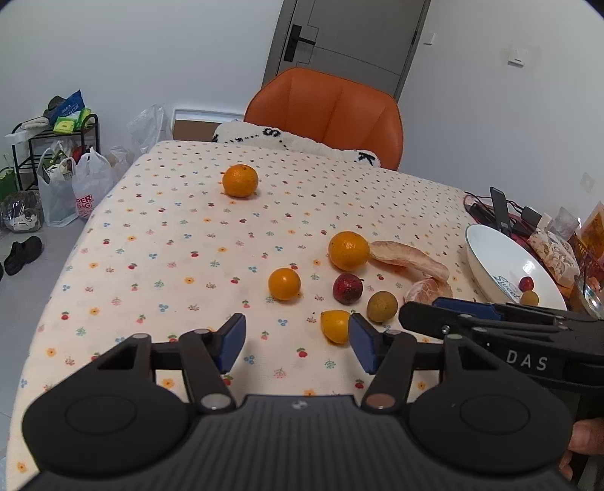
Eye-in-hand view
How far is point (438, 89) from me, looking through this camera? 1242mm
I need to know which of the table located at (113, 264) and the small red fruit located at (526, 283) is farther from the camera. the small red fruit
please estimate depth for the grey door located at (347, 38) 1288mm
